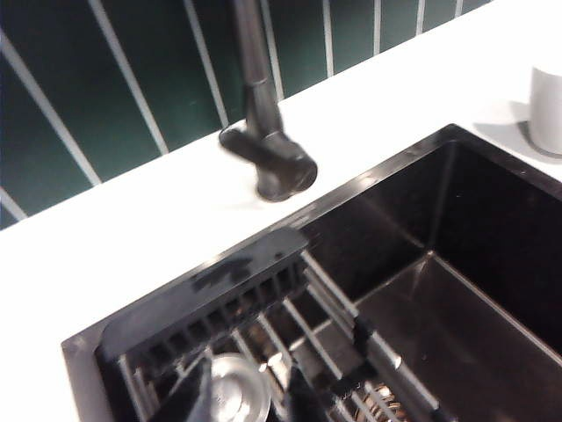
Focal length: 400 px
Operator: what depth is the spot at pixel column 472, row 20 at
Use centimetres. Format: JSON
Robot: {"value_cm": 58.9}
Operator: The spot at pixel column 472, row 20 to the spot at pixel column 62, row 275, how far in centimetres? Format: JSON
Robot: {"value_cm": 63.9}
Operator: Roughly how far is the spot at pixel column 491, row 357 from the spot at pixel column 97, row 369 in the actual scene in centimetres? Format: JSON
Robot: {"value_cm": 45.5}
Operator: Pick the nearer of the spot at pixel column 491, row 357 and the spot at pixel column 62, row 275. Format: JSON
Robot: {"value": "spot at pixel column 62, row 275"}
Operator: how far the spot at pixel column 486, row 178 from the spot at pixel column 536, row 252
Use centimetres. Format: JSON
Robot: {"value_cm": 10.0}
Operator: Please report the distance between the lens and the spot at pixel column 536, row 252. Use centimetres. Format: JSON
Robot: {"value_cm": 45.5}
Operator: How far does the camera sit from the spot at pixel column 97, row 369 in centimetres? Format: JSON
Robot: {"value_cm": 34.0}
